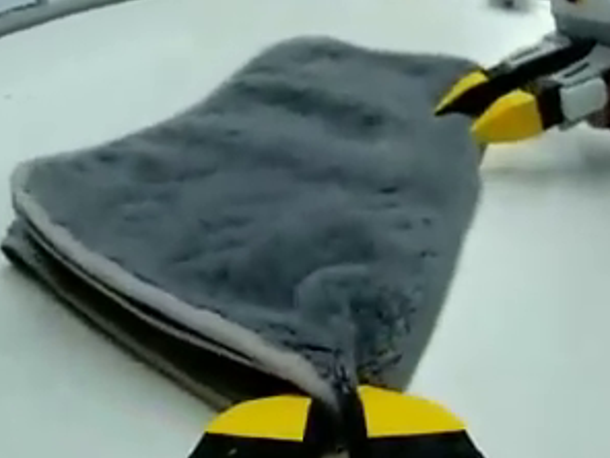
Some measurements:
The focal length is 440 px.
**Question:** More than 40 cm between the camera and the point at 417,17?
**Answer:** yes

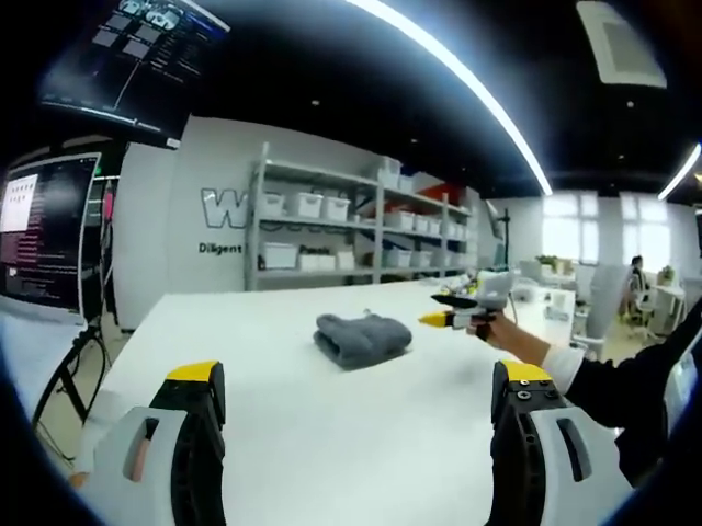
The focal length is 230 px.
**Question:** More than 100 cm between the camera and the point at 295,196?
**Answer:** yes

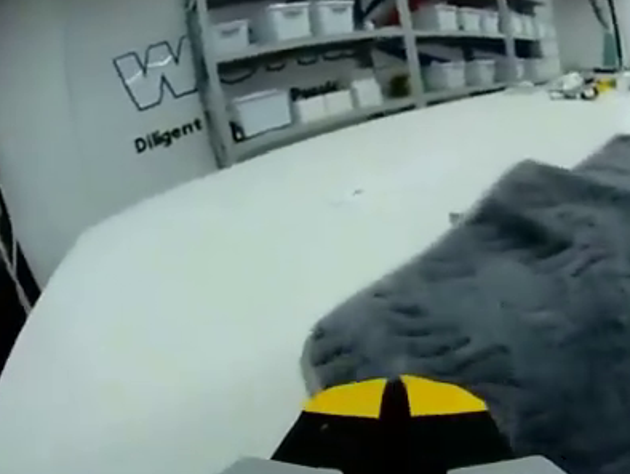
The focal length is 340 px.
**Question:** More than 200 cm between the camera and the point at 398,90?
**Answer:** yes

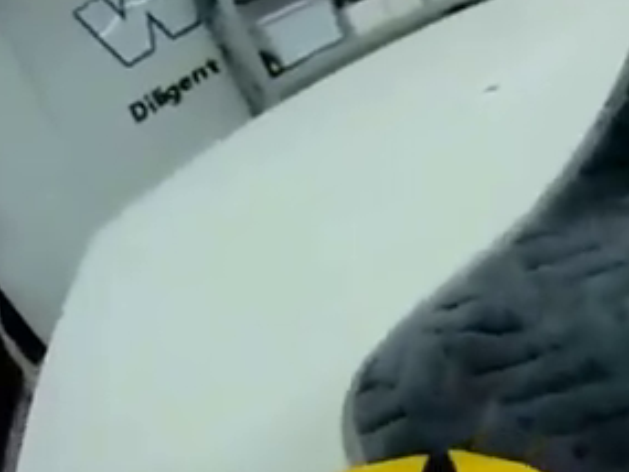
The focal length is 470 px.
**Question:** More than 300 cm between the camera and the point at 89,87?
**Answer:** no

